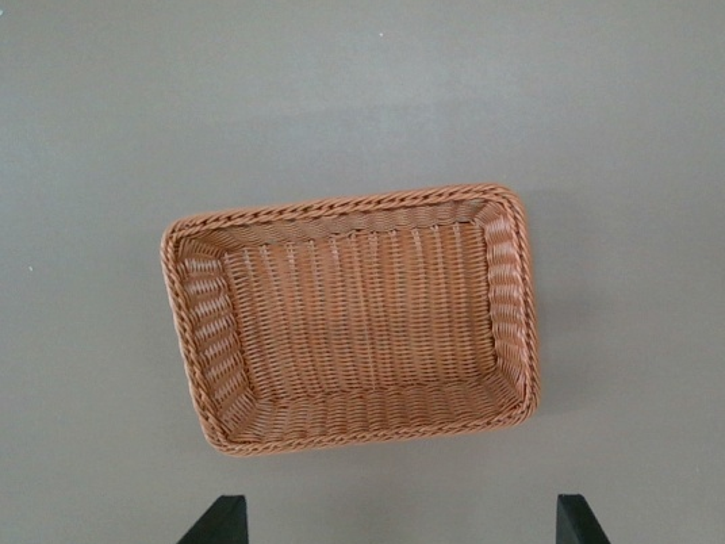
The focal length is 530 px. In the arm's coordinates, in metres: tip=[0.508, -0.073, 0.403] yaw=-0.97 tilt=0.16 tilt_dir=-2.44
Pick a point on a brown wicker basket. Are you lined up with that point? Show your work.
Brown wicker basket: pixel (340, 207)
Where the gripper would land: (420, 274)
Error right in the image ≈ -0.071 m
Error up in the image ≈ 0.074 m
Image right, in the arm's axes = (cos(yaw), sin(yaw)) = (cos(-0.97), sin(-0.97)) = (0.565, -0.825)
Image up, in the arm's axes = (-sin(yaw), cos(yaw)) = (0.825, 0.565)
Move = error right × image right + error up × image up = -0.071 × (0.565, -0.825) + 0.074 × (0.825, 0.565) = (0.021, 0.100) m
Goal = tip + move = (0.508, -0.073) + (0.021, 0.100) = (0.529, 0.027) m
Length of the move = √(0.021² + 0.100²) = 0.102 m
Lined up (within 0.02 m)? 0.102 ≥ 0.02, so no
